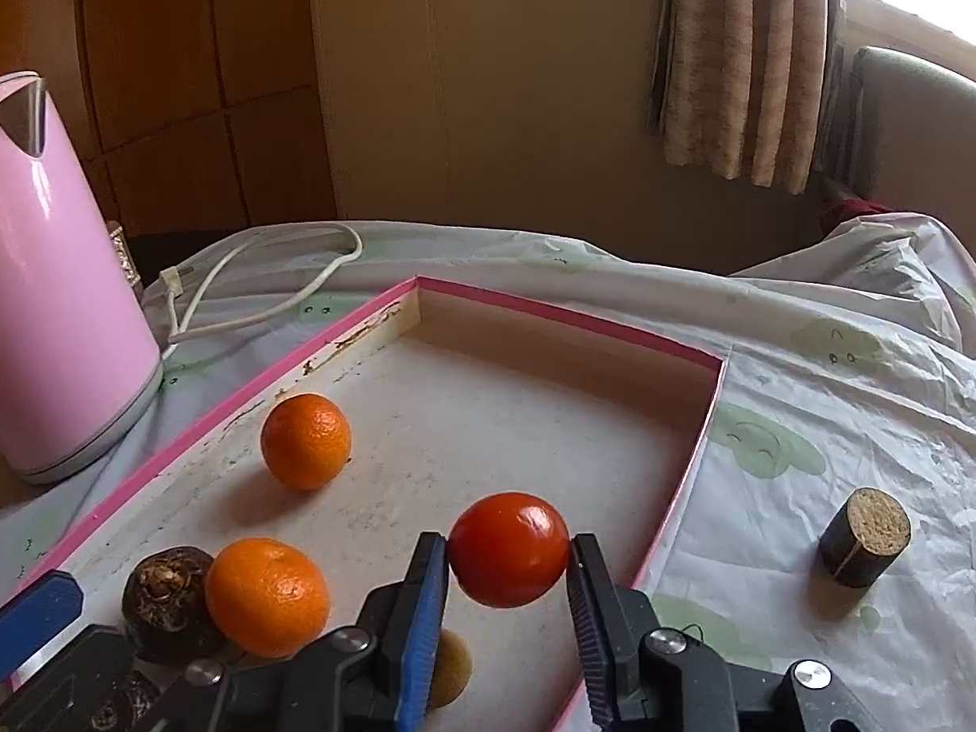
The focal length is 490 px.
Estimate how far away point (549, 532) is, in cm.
11.7
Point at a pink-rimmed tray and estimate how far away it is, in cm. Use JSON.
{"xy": [557, 322], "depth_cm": 25.1}
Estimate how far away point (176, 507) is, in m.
0.188
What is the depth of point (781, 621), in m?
0.152
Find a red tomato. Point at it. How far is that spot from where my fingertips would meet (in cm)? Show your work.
Where the fingertips would meet: at (508, 553), depth ≈ 12.9 cm
Red tomato: at (509, 550), depth ≈ 11.1 cm
Ahead = object depth - fingertip depth = 11.1 - 12.9 = -1.8 cm
Right of the fingertips ≈ 0.0 cm
Down from the fingertips ≈ -0.6 cm
Straight-line distance = √(ahead² + right² + down²) = √((-1.8)² + 0.0² + (-0.6)²) = 1.9 cm
